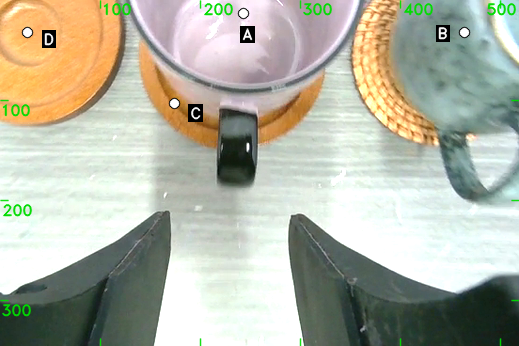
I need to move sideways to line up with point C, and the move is 32 millimetres left.
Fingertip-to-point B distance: 120 millimetres.
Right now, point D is 172 millimetres from the gripper tips.
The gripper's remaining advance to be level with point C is 87 millimetres.
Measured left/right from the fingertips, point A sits 8 millimetres right.
